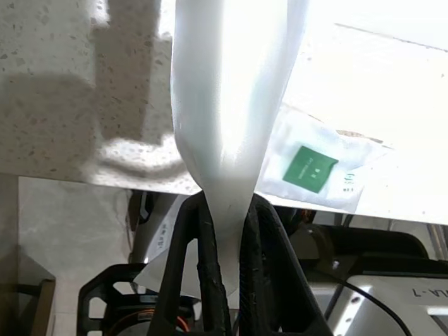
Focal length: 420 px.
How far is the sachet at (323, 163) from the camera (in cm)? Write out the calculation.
Physical size ≈ 5.4 cm
Edge pixels: (309, 203), (336, 129)
Size in the image = √((336 - 309)² + (203 - 129)²) = 79 px
Depth = focal length · physical size / size in the image = 420 · 5.4 / 79 = 28.7 cm
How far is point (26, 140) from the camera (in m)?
0.258
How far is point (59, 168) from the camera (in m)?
0.270
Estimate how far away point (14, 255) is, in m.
1.136
